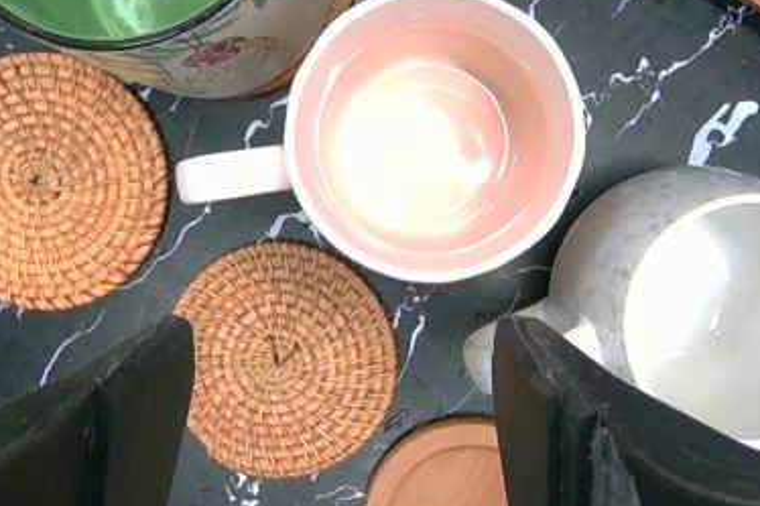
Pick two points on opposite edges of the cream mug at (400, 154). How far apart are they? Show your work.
Actual span ≈ 8.3 cm
Edges: (309, 55), (500, 263)
Apparent span = √((500 - 309)² + (263 - 55)²) = 282 px
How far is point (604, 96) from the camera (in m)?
0.327
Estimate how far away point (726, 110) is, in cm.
32.6
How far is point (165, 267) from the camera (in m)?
0.337
